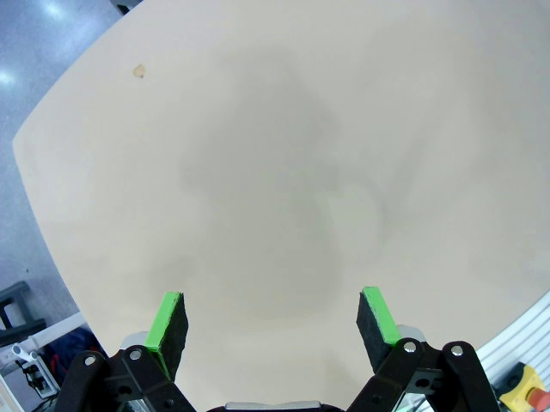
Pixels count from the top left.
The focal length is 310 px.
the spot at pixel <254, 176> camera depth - 31.2 centimetres
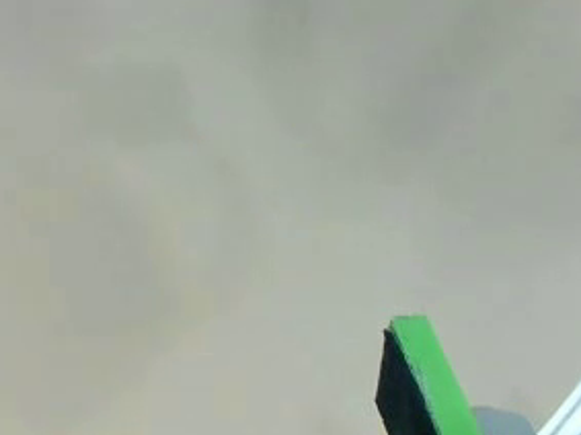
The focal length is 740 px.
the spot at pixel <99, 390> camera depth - 32.6 centimetres
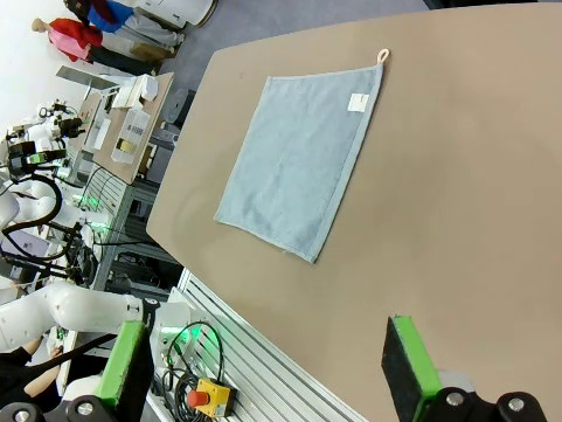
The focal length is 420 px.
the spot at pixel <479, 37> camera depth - 53.0 centimetres
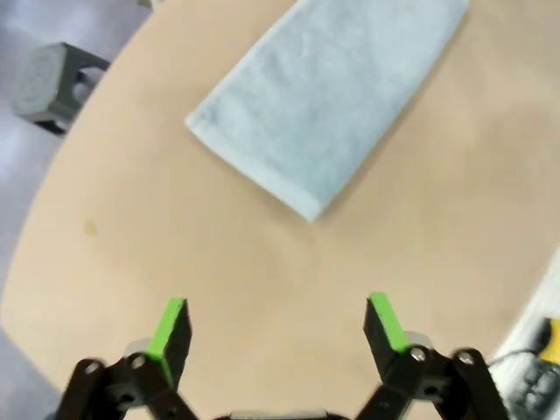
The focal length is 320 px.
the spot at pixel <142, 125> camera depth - 31.7 centimetres
